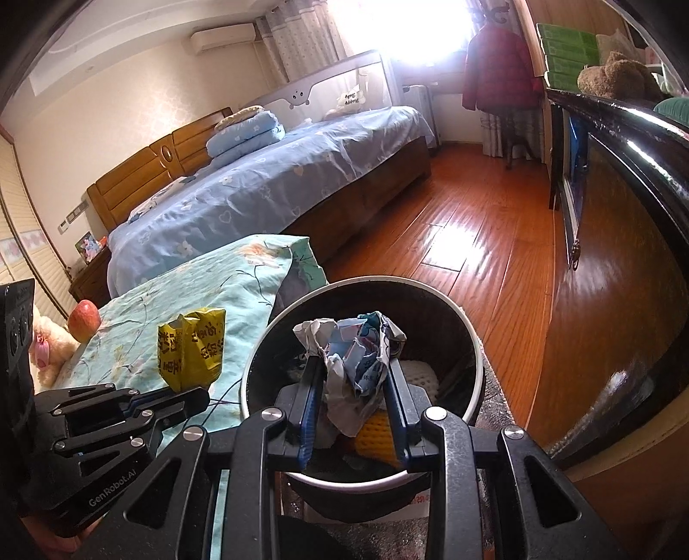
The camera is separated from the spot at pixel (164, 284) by 37.6 cm.
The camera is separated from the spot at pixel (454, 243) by 103.6 cm.
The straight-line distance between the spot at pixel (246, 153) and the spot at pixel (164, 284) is 154.2 cm.
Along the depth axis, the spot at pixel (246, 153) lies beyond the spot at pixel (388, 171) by 30.9 cm.
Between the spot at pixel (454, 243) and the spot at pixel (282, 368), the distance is 97.5 cm.
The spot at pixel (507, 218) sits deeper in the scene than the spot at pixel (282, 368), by 82.7 cm.
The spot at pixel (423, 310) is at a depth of 25.2 cm.
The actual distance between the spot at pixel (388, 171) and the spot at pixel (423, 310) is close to 115.9 cm.
